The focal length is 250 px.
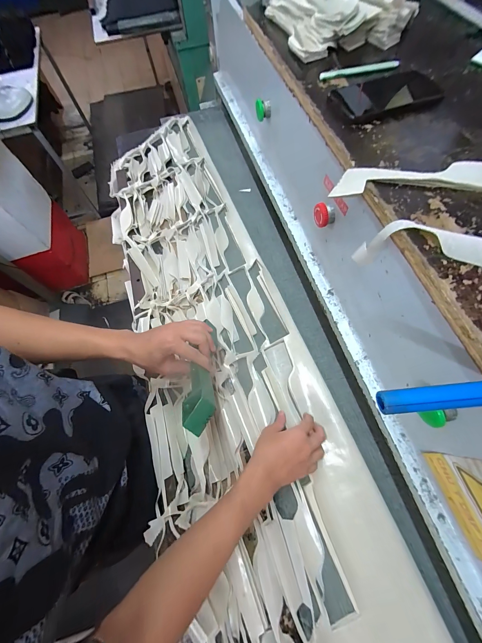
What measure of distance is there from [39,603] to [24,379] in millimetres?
190

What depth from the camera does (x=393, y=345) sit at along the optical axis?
361 mm

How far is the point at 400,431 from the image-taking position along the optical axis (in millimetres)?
398

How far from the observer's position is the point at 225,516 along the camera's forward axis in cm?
34.9

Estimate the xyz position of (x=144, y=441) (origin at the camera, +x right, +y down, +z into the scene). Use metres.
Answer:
(-0.166, 0.208, 0.435)

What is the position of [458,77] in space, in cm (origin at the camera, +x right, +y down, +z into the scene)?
(35.3, -39.7, 41.0)

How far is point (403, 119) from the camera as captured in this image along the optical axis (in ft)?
1.195

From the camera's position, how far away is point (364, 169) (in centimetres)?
31.3

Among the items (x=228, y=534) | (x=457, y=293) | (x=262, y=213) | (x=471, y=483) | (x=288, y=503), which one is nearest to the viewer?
(x=457, y=293)

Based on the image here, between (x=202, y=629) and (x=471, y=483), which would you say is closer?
(x=471, y=483)

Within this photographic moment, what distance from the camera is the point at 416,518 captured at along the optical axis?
42.7 centimetres

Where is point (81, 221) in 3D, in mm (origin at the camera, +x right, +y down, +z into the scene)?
(-1414, -889, 2232)

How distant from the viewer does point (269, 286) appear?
1.992ft

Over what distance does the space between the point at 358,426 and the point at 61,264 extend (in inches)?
76.04

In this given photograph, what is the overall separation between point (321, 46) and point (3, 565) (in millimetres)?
758

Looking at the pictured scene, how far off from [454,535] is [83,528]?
18.99 inches

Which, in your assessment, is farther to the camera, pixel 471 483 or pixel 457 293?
pixel 471 483

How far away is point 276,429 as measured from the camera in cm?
43.0

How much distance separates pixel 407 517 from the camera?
0.430m

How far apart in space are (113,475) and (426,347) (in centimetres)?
43.0

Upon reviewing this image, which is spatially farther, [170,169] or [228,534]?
[170,169]

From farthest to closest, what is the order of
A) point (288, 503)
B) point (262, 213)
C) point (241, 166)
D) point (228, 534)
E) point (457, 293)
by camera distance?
point (241, 166), point (262, 213), point (288, 503), point (228, 534), point (457, 293)

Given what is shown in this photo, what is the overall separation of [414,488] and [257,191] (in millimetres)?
753
